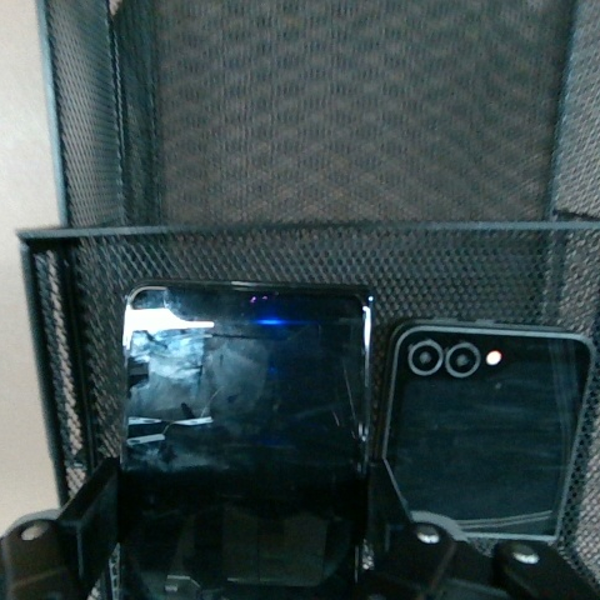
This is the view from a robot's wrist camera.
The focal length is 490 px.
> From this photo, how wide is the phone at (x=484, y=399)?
2.7 in.
